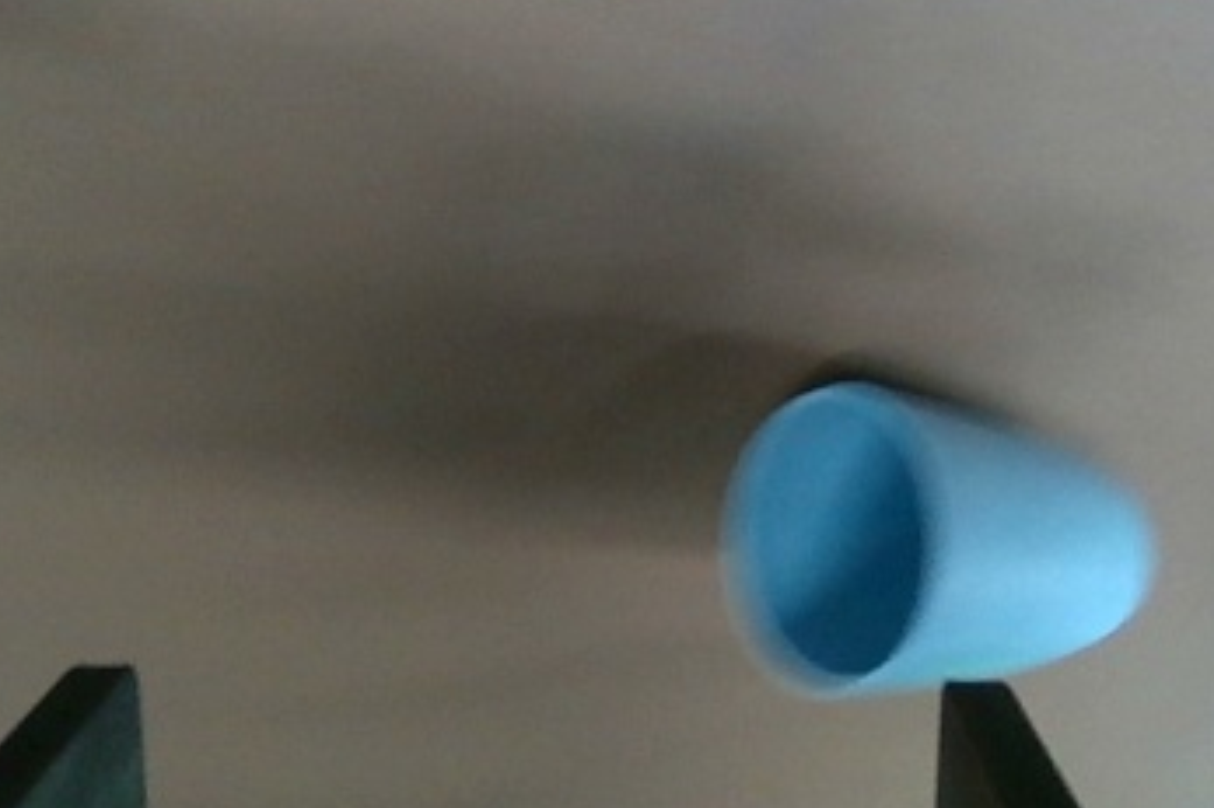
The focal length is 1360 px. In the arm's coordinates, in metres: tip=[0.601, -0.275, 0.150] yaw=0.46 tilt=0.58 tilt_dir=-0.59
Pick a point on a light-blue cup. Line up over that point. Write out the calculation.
Light-blue cup: pixel (946, 561)
Where the gripper would land: (343, 150)
Error right in the picture ≈ 0.116 m
Error up in the picture ≈ -0.094 m
Picture right, in the arm's axes = (cos(yaw), sin(yaw)) = (cos(0.46), sin(0.46)) = (0.896, 0.444)
Picture up, in the arm's axes = (-sin(yaw), cos(yaw)) = (-0.444, 0.896)
Move = error right × picture right + error up × picture up = 0.116 × (0.896, 0.444) + (-0.094) × (-0.444, 0.896) = (0.146, -0.033) m
Goal = tip + move = (0.601, -0.275) + (0.146, -0.033) = (0.747, -0.308) m
Distance to move = √(0.146² + (-0.033)²) = 0.150 m
Already lined up (within 0.02 m)? 0.150 ≥ 0.02, so no
